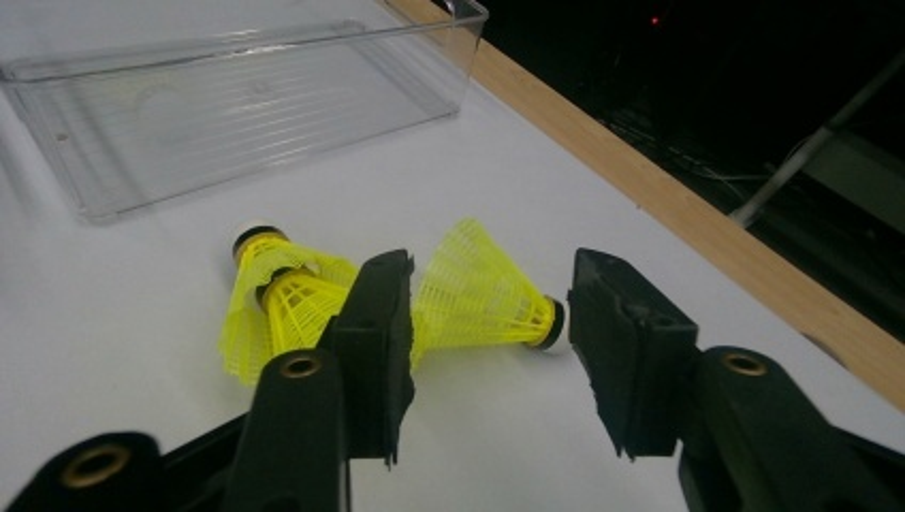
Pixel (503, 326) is 2.3 centimetres above the table.
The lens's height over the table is 20.0 centimetres.
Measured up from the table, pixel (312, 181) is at 0.0 centimetres.
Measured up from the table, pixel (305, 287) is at 4.3 centimetres.
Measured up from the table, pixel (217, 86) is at 6.4 centimetres.
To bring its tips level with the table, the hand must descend 11.4 centimetres.
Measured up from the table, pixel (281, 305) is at 3.9 centimetres.
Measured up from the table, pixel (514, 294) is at 3.5 centimetres.
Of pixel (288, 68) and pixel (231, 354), pixel (231, 354) is lower.
